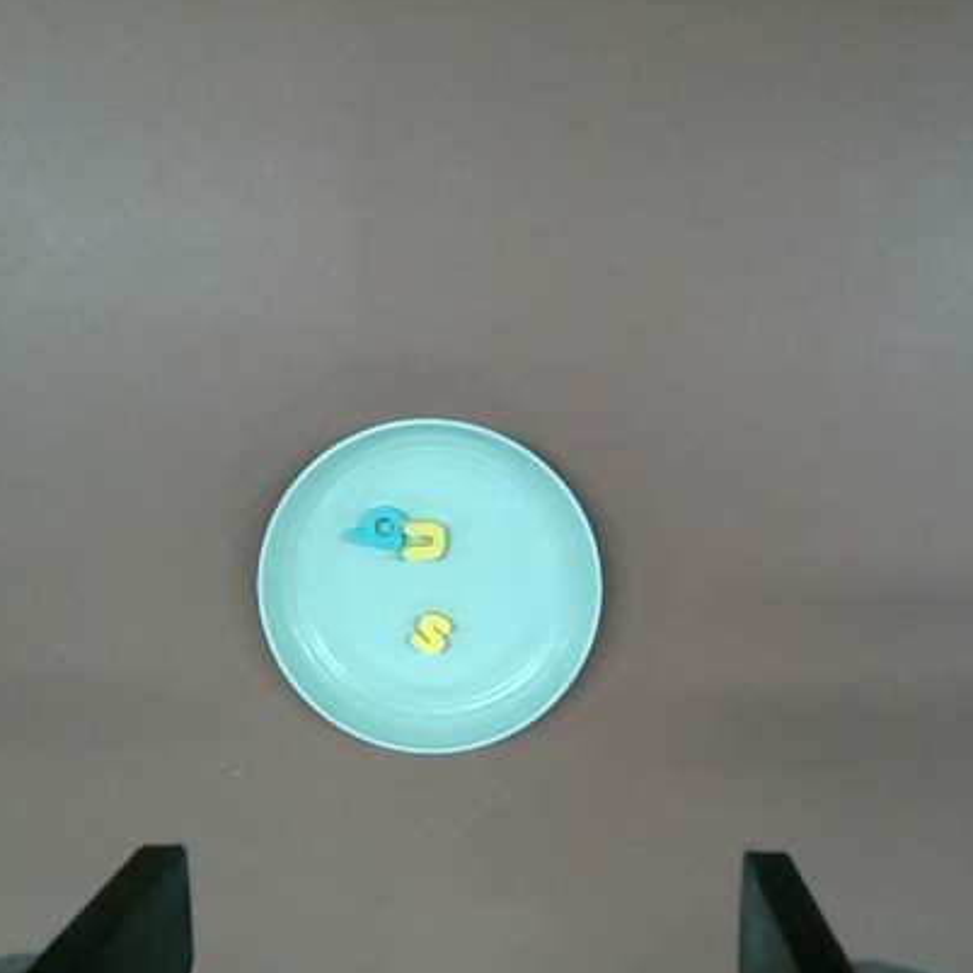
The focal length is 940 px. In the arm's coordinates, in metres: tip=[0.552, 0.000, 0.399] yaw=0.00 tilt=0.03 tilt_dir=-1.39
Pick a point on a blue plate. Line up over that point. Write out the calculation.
Blue plate: at (516, 574)
Going straight down, the gripper lands at: (507, 534)
Gap right in the image: about 0.005 m
Gap up in the image: about -0.024 m
Image right, in the arm's axes = (cos(yaw), sin(yaw)) = (cos(0.00), sin(0.00)) = (1.000, 0.000)
Image up, in the arm's axes = (-sin(yaw), cos(yaw)) = (0.000, 1.000)
Move = gap right * image right + gap up * image up = 0.005 * (1.000, 0.000) + (-0.024) * (0.000, 1.000) = (0.005, -0.024) m
Goal = tip + move = (0.552, 0.000) + (0.005, -0.024) = (0.557, -0.024) m
Length of the move = sqrt(0.005^2 + (-0.024)^2) = 0.025 m
Lined up to begin with (within 0.02 m)? 0.025 >= 0.02, so no
